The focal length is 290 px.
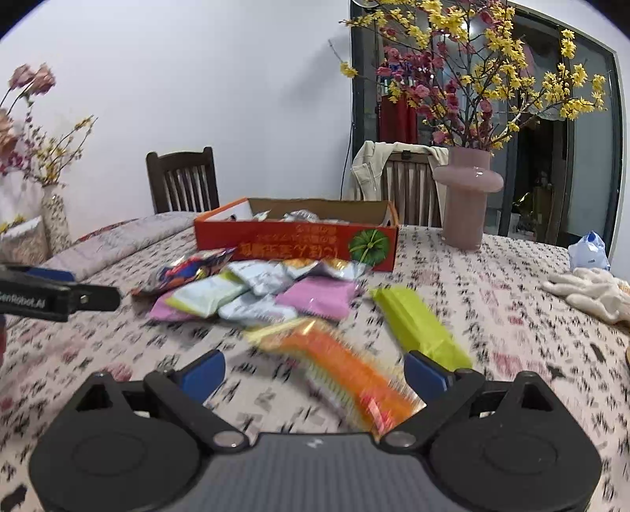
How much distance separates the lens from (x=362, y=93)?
5.380 feet

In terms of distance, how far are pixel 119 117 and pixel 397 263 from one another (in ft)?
3.209

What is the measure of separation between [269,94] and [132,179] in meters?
1.239

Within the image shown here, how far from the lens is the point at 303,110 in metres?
1.690

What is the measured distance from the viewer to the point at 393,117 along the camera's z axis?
123.7cm

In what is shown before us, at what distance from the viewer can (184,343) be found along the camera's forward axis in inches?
10.26

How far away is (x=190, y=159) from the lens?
1.087 metres

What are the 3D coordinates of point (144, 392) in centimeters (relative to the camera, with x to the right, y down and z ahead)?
(-5.3, 3.3, 7.4)

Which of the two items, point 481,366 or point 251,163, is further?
point 251,163

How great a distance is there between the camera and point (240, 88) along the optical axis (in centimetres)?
136.5

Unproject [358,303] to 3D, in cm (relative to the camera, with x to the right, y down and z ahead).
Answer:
(4.8, 2.2, 33.3)

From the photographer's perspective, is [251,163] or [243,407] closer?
[243,407]

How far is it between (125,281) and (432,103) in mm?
613

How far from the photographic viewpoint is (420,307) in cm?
27.8

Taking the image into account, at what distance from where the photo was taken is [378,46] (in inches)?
58.20

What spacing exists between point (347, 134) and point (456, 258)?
5.202 ft

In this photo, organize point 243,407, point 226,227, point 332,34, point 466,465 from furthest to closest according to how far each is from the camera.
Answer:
point 332,34, point 226,227, point 243,407, point 466,465
